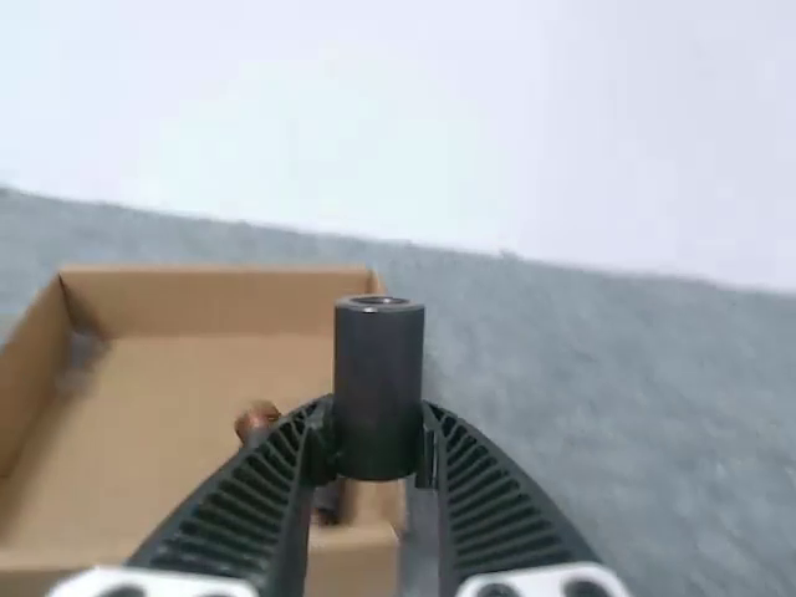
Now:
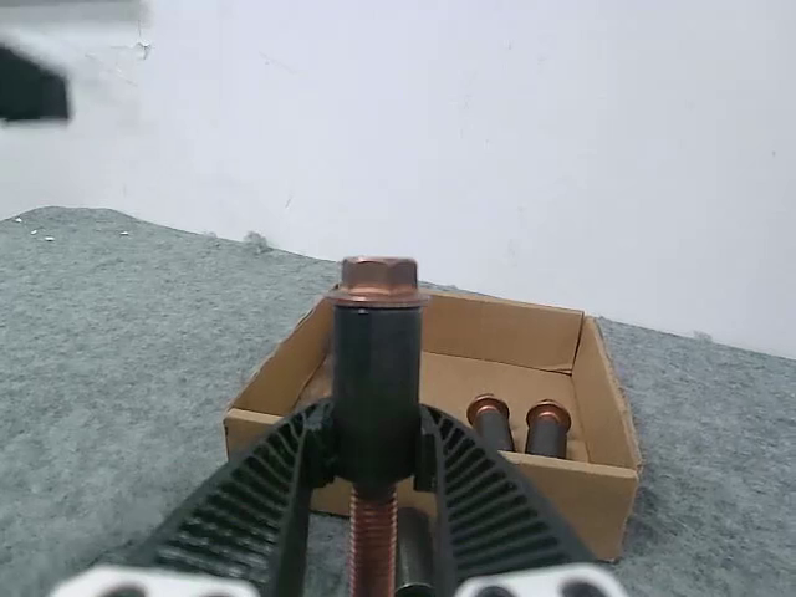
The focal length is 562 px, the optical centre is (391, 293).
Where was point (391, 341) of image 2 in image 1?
moved
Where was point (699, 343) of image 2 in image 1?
[503, 265]
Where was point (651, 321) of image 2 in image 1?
[459, 241]
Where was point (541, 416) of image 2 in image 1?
hidden
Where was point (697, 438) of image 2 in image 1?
[493, 397]
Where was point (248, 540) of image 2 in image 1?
on the gripper
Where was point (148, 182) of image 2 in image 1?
out of view
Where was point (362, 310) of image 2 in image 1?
moved
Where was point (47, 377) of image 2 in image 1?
out of view
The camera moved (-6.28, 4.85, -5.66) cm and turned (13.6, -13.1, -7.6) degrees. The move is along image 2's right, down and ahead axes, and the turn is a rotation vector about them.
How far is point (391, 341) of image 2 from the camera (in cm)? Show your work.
Match in image 1: it moved, so can't triangulate
Estimated depth ≈ 11.0 cm
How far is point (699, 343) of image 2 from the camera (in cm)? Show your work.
Match in image 1: (503, 265)
Lens distortion: small
With the camera's turn undone = (503, 265) rotated by (-13.6, 13.1, 7.6) degrees = (643, 429)
Disparity in y = 429 - 343 = 86 px
Pixels from centre = 429 - 293 = 136 px
Depth = (focal length * move down - pixels from centre * move ahead) / disparity = (562 * 4.85 - 136 * (-5.66)) / 86 = (2725.7 - (-769.76)) / 86 = 3495.46 / 86 = 40.6 cm
